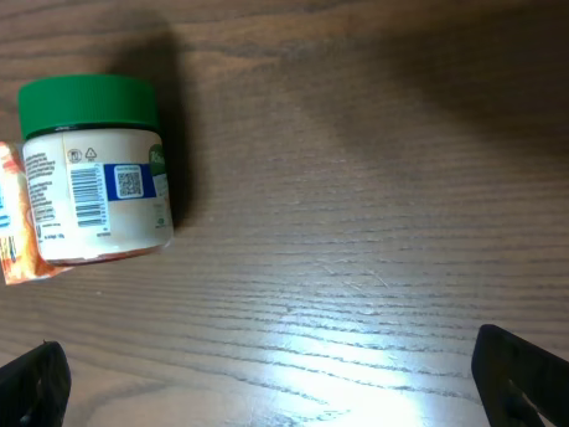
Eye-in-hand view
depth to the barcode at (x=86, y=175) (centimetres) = 17.7
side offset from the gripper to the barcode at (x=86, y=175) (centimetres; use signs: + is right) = -7.7
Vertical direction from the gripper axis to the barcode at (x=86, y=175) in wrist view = up
